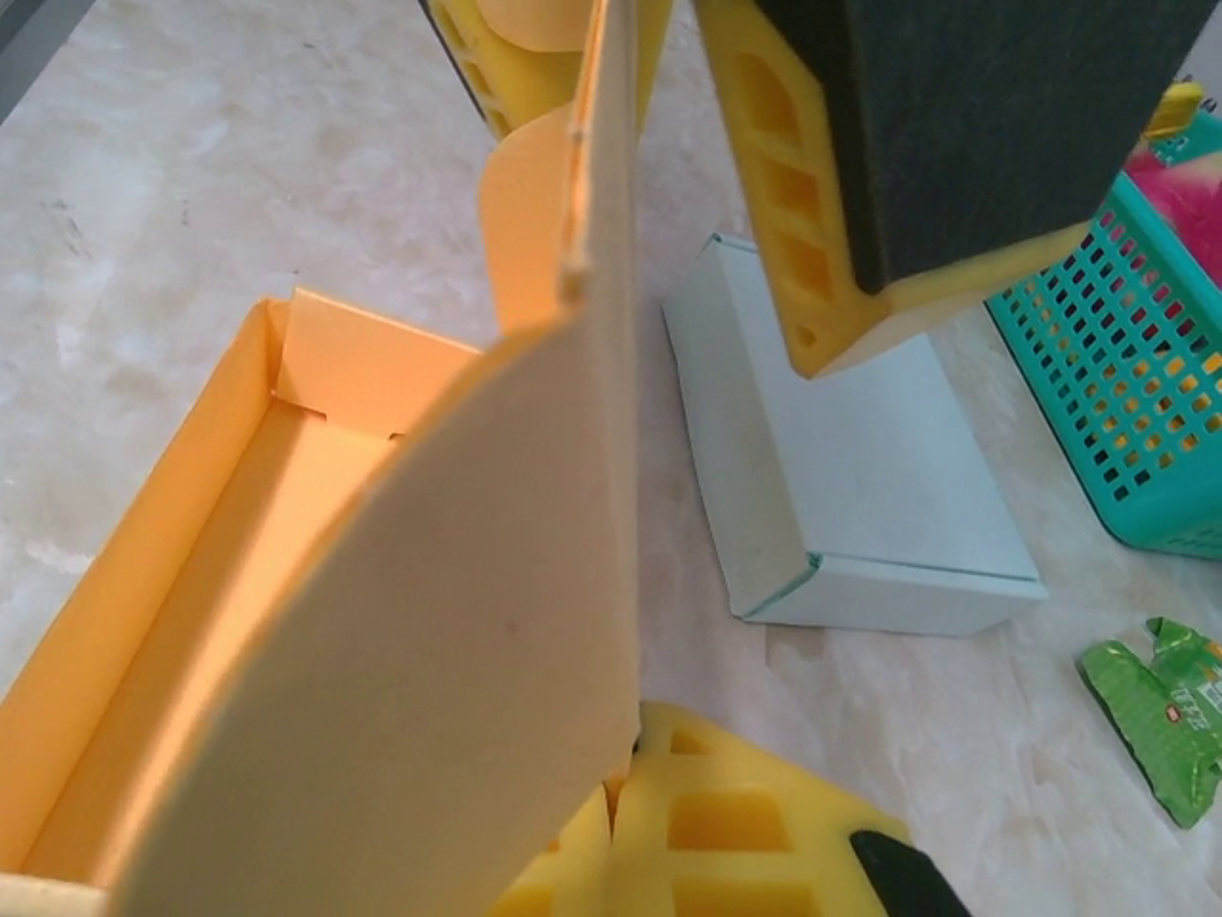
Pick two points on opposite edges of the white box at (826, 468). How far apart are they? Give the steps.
Physical size: about 16.5 cm
Edge pixels: (718, 238), (904, 632)
Apparent size = sqrt((904 - 718)^2 + (632 - 238)^2) = 436 px
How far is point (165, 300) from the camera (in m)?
0.231
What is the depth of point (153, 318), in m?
0.227
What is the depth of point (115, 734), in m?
0.162
